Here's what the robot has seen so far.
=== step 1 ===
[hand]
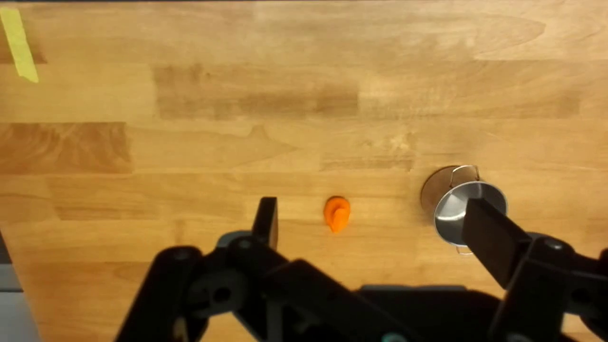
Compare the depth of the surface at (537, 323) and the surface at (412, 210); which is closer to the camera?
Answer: the surface at (537, 323)
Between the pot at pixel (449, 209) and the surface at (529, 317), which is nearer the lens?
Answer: the surface at (529, 317)
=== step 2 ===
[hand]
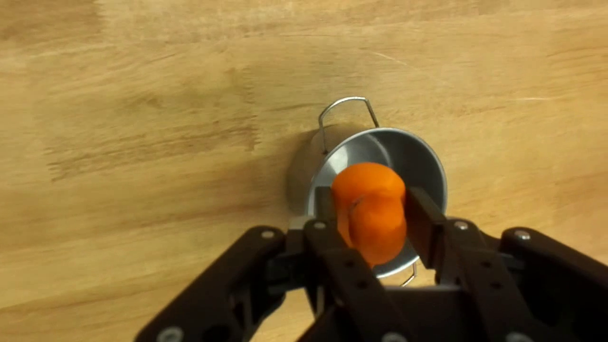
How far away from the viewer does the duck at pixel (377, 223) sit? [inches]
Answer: roughly 5.7 inches
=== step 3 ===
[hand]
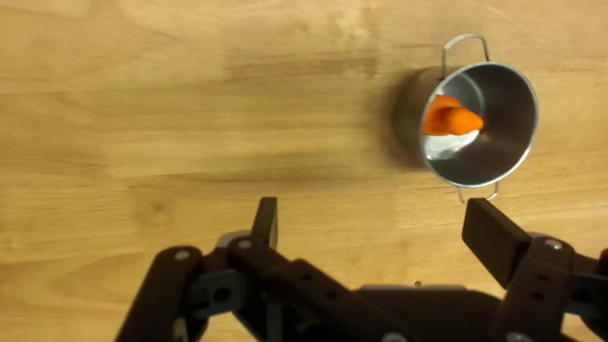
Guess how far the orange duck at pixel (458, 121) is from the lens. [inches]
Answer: roughly 10.7 inches
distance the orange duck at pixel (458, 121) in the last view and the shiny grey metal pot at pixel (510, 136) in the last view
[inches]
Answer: roughly 2.5 inches
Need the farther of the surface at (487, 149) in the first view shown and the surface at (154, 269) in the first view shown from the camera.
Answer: the surface at (487, 149) in the first view shown
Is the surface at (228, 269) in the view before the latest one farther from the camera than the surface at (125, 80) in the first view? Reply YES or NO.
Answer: NO
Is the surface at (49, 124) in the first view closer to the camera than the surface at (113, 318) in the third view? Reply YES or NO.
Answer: NO
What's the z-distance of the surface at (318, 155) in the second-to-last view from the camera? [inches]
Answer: roughly 8.8 inches
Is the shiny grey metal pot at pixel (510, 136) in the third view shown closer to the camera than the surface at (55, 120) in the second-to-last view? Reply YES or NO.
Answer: NO
